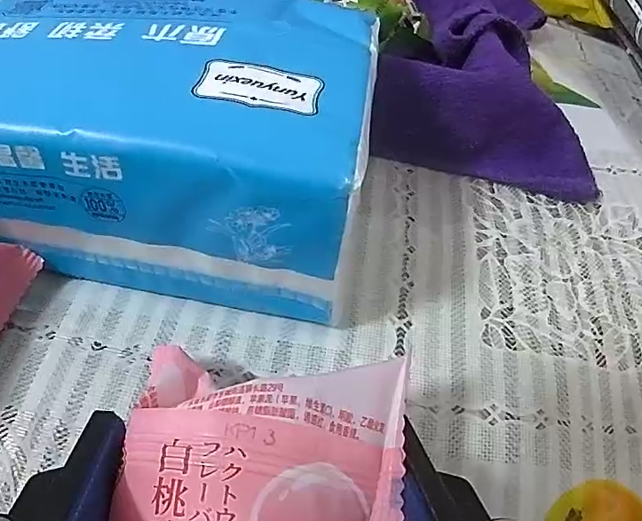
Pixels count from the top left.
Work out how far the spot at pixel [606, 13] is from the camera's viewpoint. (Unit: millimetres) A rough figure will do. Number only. 328
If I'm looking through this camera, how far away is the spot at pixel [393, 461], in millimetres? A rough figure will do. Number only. 94
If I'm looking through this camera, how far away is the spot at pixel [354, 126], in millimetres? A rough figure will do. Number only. 114
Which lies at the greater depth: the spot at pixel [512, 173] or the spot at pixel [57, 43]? spot at pixel [512, 173]
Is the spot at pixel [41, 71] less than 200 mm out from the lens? Yes
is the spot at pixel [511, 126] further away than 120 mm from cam Yes
